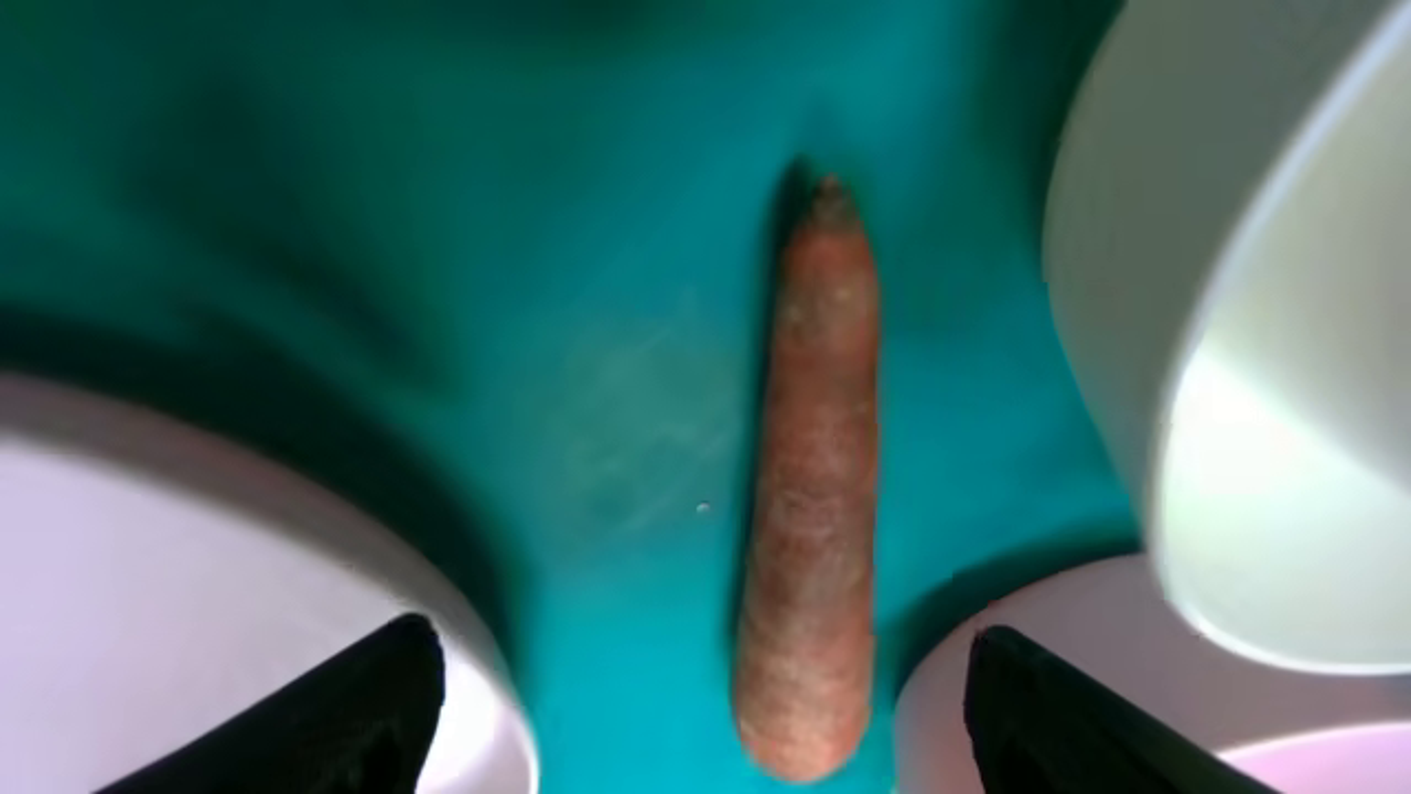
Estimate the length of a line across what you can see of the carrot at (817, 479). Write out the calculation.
Physical size ≈ 1.8 cm
Opposite edges: (759, 476), (874, 483)
Apparent size = sqrt((874 - 759)^2 + (483 - 476)^2) = 115 px
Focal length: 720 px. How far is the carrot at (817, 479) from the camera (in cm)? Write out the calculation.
Depth = focal length * physical size / apparent size = 720 * 1.8 / 115 = 11.3 cm
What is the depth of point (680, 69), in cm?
8.9
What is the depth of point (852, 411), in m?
0.102
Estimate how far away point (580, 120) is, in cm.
9.2
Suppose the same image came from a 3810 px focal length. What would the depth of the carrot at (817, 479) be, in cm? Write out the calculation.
Depth = focal length * physical size / apparent size = 3810 * 1.8 / 115 = 59.6 cm
